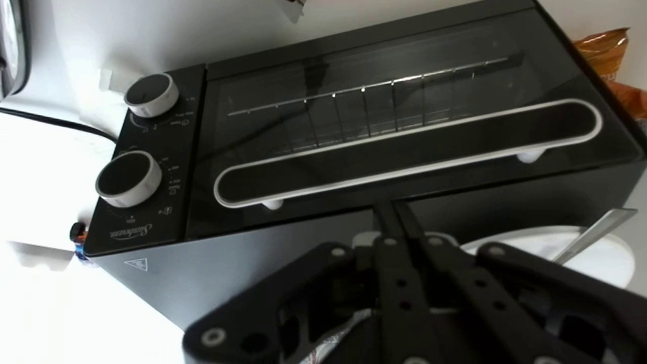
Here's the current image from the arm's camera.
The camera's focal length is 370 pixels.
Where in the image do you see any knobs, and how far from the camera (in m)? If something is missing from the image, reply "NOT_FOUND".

(129, 177), 0.257 meters

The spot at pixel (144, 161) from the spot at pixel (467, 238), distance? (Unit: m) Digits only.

0.232

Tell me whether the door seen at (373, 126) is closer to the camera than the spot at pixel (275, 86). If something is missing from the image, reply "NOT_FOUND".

Yes.

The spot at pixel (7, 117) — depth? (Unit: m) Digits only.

0.404

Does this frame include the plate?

Yes.

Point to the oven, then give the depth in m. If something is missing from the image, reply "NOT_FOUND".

(263, 252), 0.253 meters

